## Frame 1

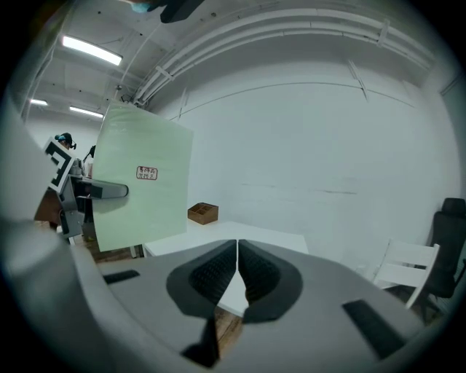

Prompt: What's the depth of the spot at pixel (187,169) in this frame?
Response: It's about 321 mm away.

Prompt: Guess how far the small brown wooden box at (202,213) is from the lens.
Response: I'd say 820 mm.

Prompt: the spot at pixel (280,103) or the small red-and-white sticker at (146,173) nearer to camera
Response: It looks like the small red-and-white sticker at (146,173) is nearer.

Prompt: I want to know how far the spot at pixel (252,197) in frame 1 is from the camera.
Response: That's 1001 mm.

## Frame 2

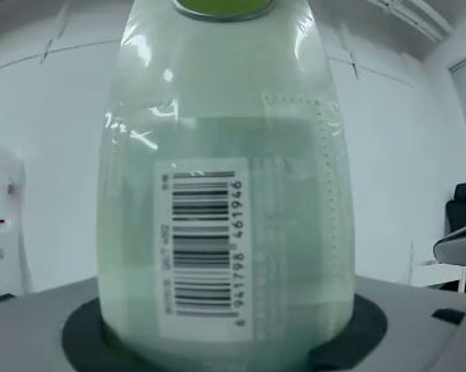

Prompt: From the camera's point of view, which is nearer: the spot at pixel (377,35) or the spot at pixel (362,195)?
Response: The spot at pixel (362,195), by the look of it.

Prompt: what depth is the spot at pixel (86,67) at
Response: 938 mm, roughly.

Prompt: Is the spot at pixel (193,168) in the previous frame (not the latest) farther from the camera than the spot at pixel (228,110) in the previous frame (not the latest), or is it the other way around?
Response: The spot at pixel (193,168) in the previous frame (not the latest) is further.

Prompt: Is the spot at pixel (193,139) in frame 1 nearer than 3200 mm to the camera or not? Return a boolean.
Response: True

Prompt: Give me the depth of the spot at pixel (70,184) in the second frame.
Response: I'd estimate 893 mm.

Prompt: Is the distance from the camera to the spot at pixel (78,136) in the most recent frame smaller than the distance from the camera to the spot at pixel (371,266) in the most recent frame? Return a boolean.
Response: True

